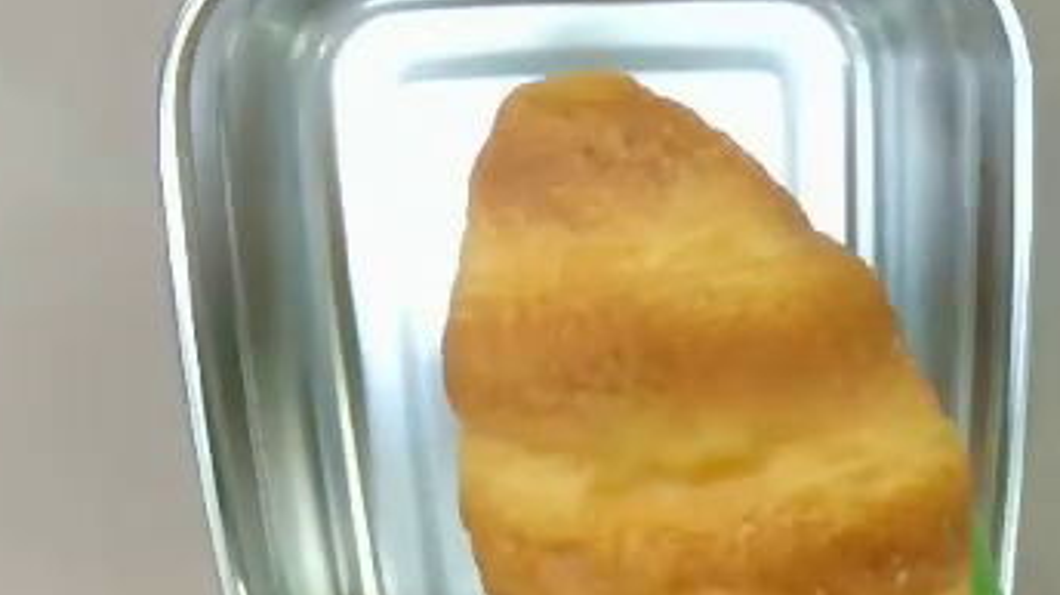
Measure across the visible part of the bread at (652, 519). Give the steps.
True size ≈ 5.1 cm
Edge pixels: (471, 543), (975, 478)
Apparent size = sqrt((975 - 471)^2 + (543 - 478)^2) = 508 px
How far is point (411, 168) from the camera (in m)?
0.20
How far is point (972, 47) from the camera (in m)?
0.17
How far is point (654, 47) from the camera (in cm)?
20.1
